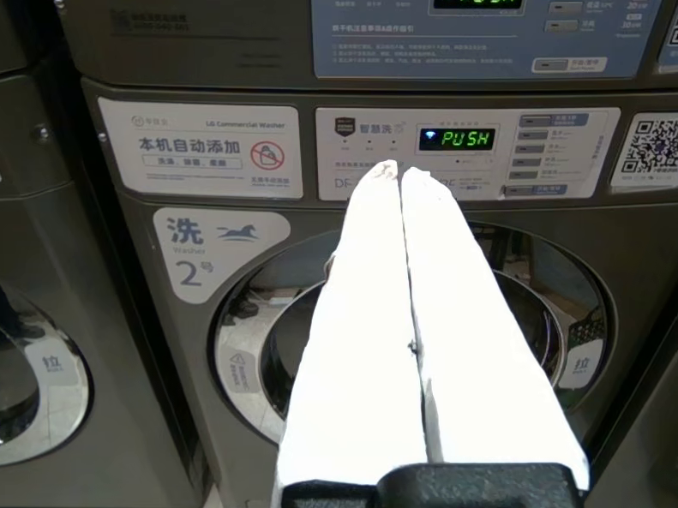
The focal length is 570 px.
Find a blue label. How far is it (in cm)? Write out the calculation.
Pixel: (425, 14)
Edges: (312, 14), (656, 14)
Size in the image = 656 - 312 = 344 px
Real size ≈ 27.8 cm
Depth = focal length * real size / size in the image = 570 * 27.8 / 344 = 46.1 cm
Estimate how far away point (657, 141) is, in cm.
54.5
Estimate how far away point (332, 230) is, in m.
0.606
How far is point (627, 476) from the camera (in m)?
0.964
